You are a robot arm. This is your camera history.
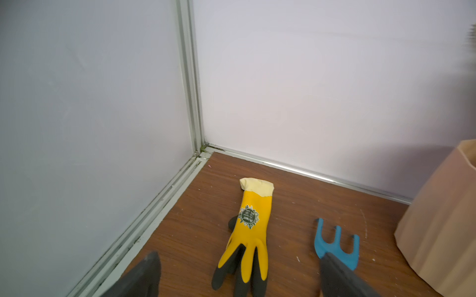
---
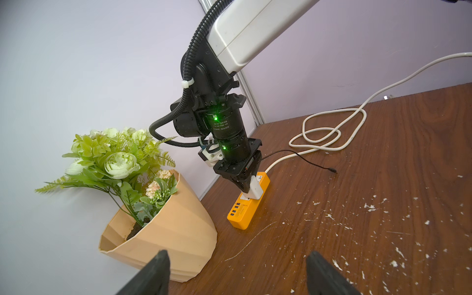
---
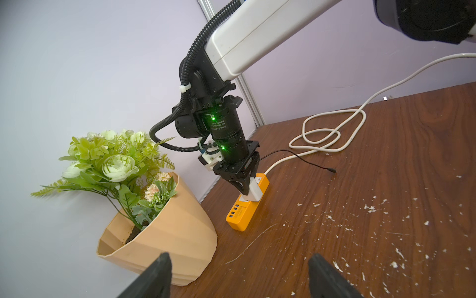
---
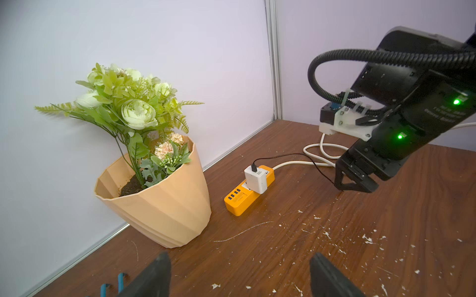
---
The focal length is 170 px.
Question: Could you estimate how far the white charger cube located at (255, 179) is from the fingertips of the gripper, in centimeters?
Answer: 30.1

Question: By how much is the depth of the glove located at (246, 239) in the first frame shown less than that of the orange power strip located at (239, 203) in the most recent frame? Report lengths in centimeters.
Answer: 11.7

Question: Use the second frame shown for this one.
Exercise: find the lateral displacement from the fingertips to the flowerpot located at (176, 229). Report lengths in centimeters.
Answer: left: 11.1

